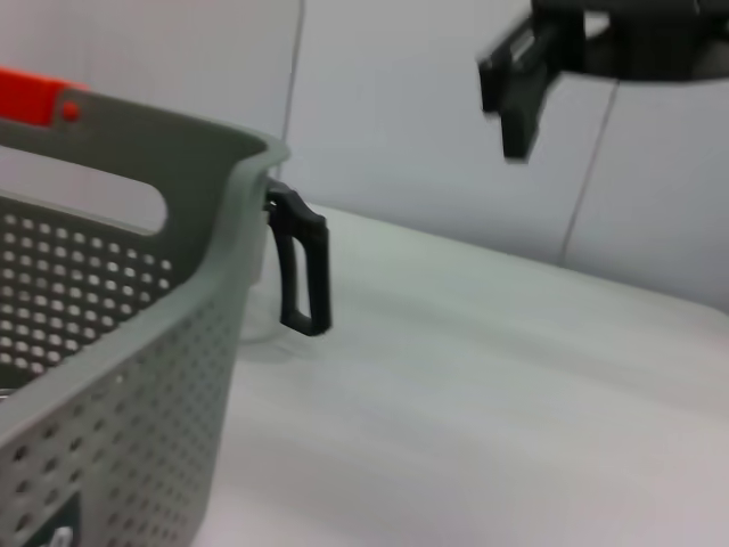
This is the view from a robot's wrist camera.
Compared with the surface at (676, 137), is the surface at (47, 288) farther from the camera? True or false?

False

How far does the surface at (66, 35) lie from the point of view of this shot (millimeters)? No need to be exact. Reply in plain English.

Estimated at 510 millimeters.

How far back from the lens is the surface at (481, 219) (millimeters)? No need to be exact. Reply in plain English.

Estimated at 884 millimeters.

